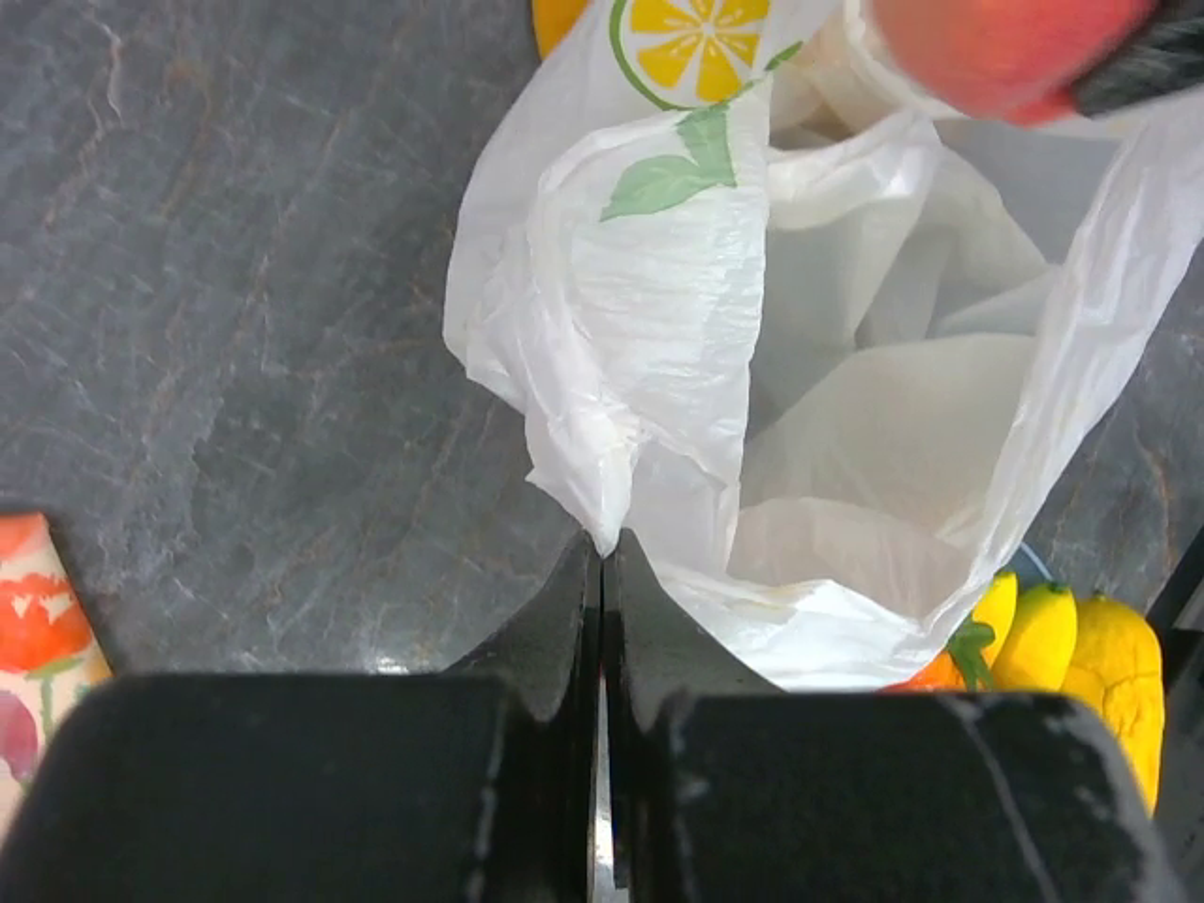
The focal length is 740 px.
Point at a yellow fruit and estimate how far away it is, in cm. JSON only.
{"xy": [1039, 648], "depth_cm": 32.2}
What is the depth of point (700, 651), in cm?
8.7
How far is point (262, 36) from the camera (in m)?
0.339
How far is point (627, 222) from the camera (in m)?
0.189
